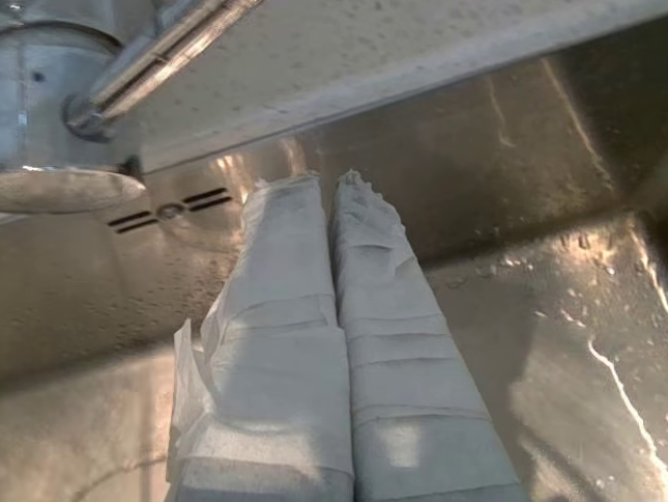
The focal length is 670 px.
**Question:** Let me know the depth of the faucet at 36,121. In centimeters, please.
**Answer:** 16

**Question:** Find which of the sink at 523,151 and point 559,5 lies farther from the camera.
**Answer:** sink at 523,151

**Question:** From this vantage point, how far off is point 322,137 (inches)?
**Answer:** 10

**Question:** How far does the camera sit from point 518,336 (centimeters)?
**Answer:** 42

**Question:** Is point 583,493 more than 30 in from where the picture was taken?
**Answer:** no

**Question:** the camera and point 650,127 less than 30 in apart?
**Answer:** yes

